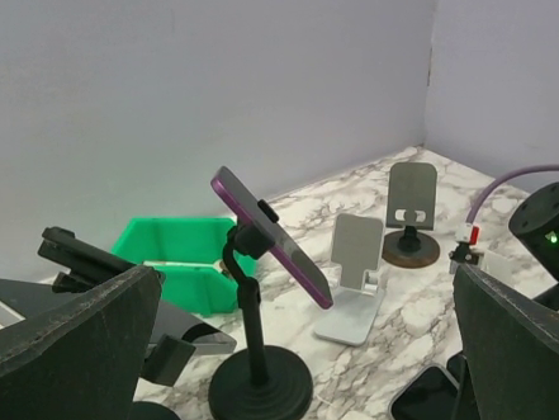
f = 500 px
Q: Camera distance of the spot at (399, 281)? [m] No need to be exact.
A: approximately 0.69 meters
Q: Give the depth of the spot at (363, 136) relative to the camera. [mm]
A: approximately 993 millimeters
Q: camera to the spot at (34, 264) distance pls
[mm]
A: approximately 738 millimeters
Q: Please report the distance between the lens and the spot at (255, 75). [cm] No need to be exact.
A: approximately 80 centimeters
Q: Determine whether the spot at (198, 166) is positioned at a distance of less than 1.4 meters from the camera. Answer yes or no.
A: yes
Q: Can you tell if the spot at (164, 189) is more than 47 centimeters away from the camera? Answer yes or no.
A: yes
